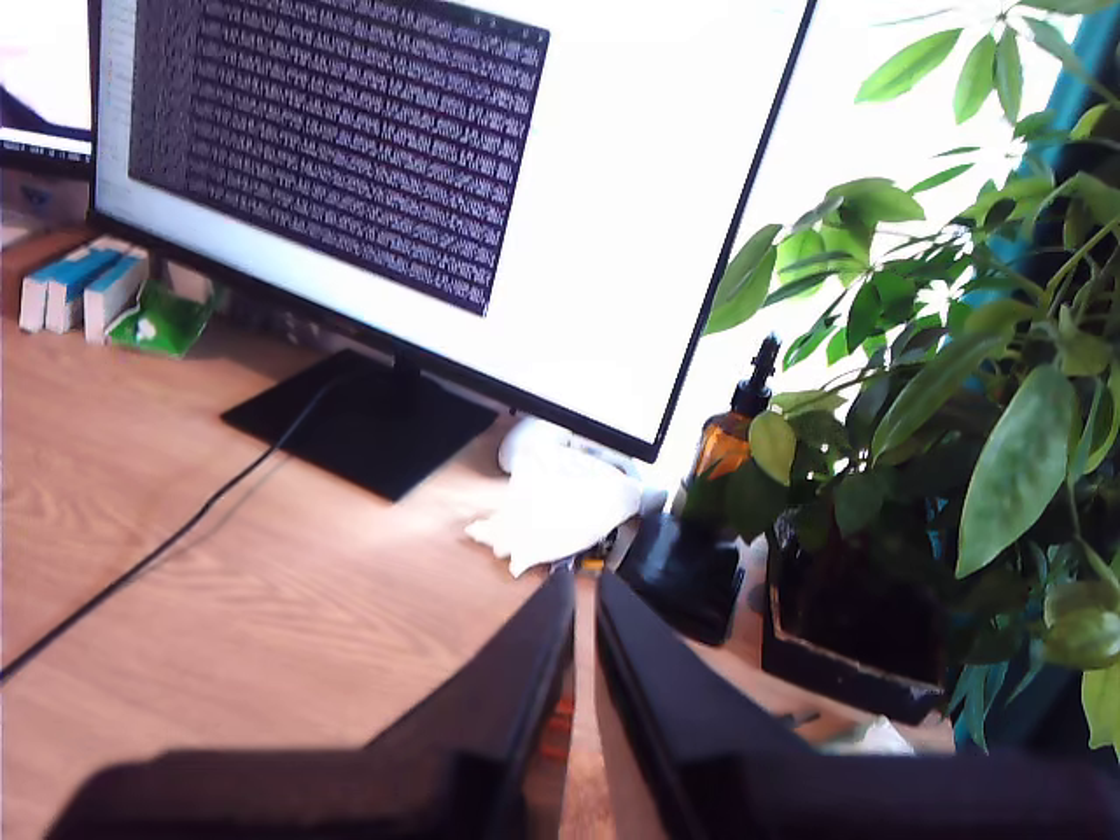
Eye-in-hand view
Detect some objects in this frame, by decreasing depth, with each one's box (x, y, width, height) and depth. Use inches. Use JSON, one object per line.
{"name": "green plastic packet", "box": [107, 280, 110, 79], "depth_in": 30.4}
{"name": "black computer monitor", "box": [0, 0, 93, 178], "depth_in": 29.0}
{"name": "amber dropper bottle", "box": [686, 334, 94, 151], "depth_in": 25.3}
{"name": "white crumpled cloth", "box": [466, 441, 176, 137], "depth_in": 25.1}
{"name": "black plastic container", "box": [618, 514, 126, 132], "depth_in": 24.3}
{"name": "black plastic container", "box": [761, 539, 184, 185], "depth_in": 22.1}
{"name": "black plant pot", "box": [761, 536, 184, 188], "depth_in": 22.1}
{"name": "black computer monitor", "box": [91, 0, 723, 469], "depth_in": 21.6}
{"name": "green potted plant", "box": [707, 0, 413, 752], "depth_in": 18.2}

